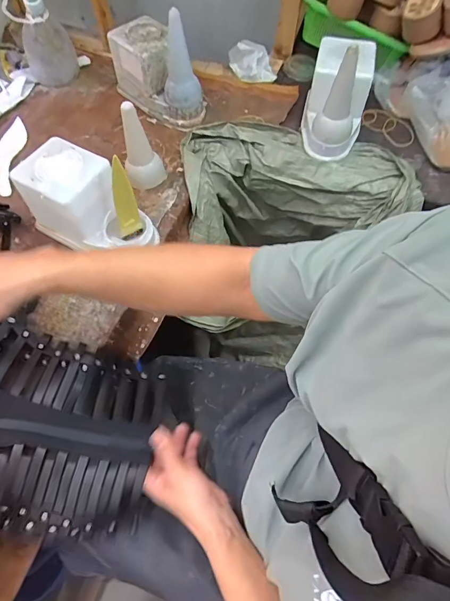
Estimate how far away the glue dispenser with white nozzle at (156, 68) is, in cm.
71.4
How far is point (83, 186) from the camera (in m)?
0.525
